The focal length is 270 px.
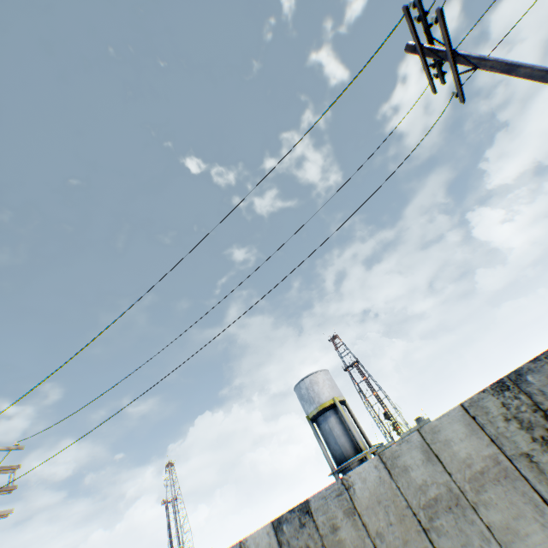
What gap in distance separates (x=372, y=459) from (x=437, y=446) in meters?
1.63

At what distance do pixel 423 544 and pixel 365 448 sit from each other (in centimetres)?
1903

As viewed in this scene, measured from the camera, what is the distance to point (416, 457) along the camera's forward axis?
674cm

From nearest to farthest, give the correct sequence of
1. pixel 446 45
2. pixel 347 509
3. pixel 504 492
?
1. pixel 446 45
2. pixel 504 492
3. pixel 347 509

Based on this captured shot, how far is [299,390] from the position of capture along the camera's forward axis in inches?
1064

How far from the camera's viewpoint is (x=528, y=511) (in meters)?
5.50

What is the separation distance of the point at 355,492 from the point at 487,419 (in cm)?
372

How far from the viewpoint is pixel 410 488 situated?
21.5ft

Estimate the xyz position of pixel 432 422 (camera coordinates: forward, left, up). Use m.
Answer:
(6.86, -3.97, -3.72)

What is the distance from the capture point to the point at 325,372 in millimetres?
27484

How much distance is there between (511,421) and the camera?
20.2ft

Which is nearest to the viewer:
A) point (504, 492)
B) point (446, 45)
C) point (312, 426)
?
point (446, 45)

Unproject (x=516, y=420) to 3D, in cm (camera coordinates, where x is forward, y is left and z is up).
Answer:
(611, -542, -328)

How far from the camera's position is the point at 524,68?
15.5 feet

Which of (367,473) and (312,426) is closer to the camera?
(367,473)

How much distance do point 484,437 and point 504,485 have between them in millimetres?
876

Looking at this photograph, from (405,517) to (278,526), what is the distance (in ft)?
11.4

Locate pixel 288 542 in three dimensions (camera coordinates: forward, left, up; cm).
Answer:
(738, -38, -723)

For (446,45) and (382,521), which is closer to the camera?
(446,45)

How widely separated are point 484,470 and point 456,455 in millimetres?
518

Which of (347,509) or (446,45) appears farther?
(347,509)

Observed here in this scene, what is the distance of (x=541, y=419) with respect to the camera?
5930mm

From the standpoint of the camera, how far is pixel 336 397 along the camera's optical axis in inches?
1008
